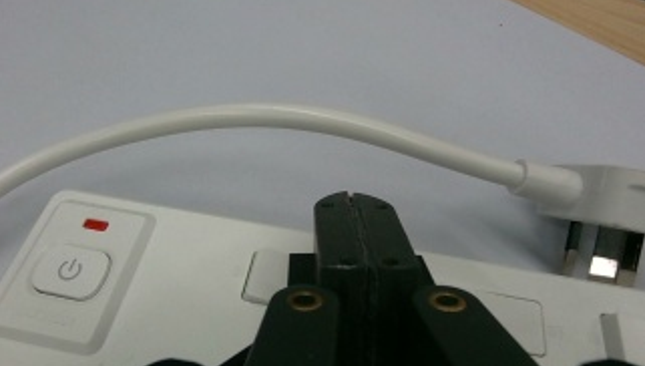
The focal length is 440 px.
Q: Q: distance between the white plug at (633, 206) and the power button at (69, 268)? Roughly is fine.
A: About 147mm
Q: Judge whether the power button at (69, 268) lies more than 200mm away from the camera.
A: No
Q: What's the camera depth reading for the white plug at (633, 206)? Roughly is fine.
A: About 116mm
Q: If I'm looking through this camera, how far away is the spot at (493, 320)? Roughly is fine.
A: About 66mm
